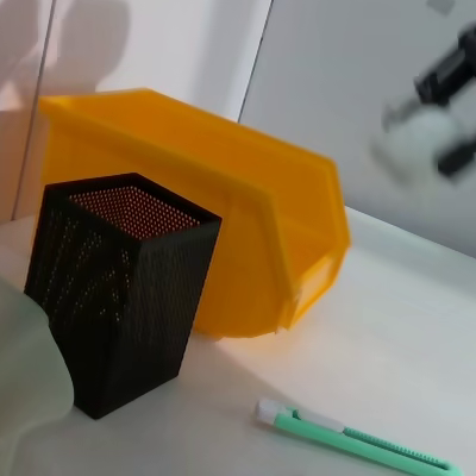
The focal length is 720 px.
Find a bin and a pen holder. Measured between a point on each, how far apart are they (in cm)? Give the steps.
Bin: pixel (107, 125), depth ≈ 48.4 cm
Pen holder: pixel (123, 246), depth ≈ 36.7 cm
Gap across the image ≈ 8.1 cm
Depth gap = 48.4 − 36.7 = 11.7 cm
Distance = √(gap across the image² + depth gap²) = √(8.1² + 11.7²) = 14.2 cm
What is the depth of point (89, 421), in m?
0.394
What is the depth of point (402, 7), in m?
0.856
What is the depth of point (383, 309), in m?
0.641
